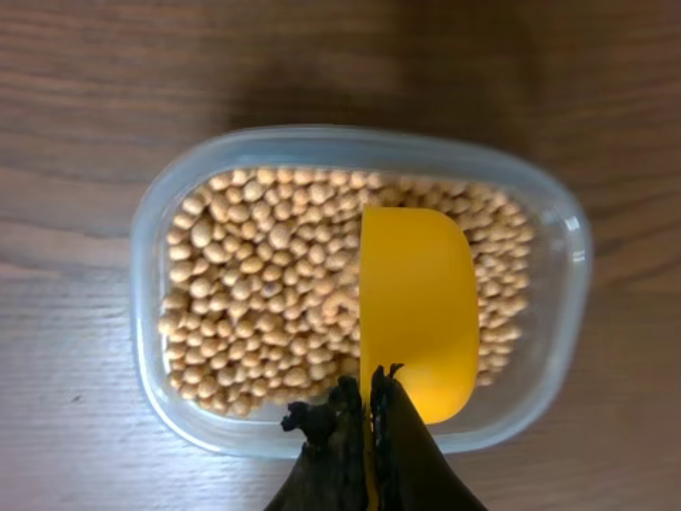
Before approaching the yellow scoop near column 427, row 349, the arm must first move 1.9 centimetres right and 0.2 centimetres up.
The yellow scoop near column 427, row 349 lies ahead of the gripper tips, along the gripper axis, by 2.3 centimetres.
